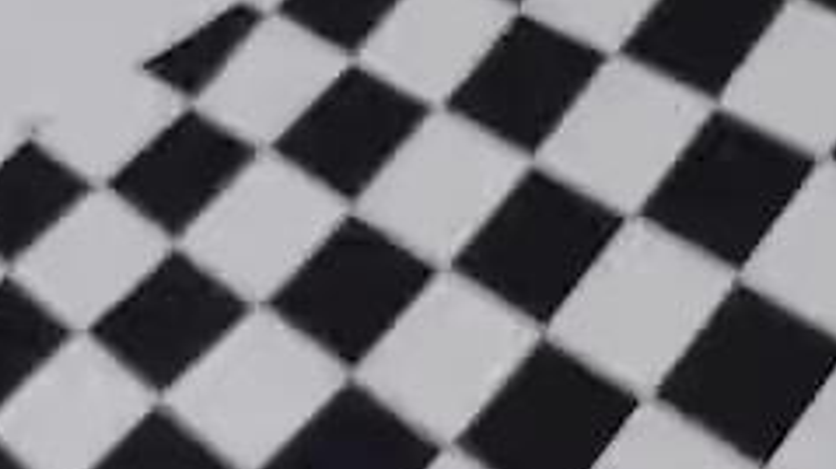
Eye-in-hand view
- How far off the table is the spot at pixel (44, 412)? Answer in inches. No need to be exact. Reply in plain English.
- It's 0 in up.
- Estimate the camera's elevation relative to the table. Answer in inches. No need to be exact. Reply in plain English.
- The camera is at 8 in.
